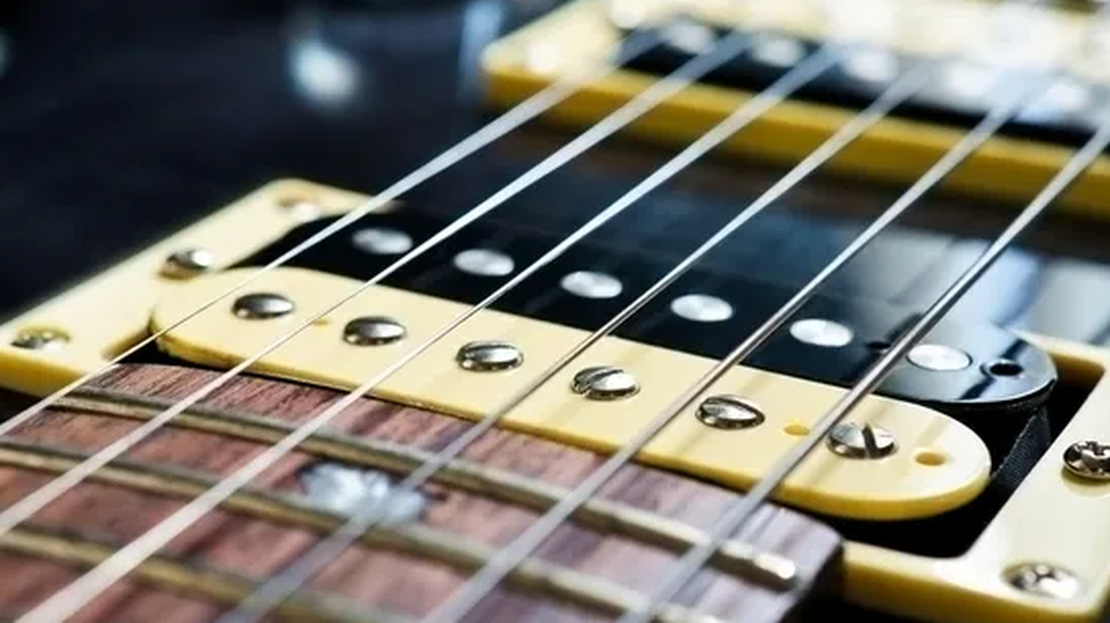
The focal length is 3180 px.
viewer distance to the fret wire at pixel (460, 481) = 244 millimeters
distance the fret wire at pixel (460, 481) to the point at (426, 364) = 26 millimeters
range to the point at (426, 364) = 268 millimeters
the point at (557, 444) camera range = 254 millimeters
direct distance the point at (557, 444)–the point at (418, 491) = 16 millimeters
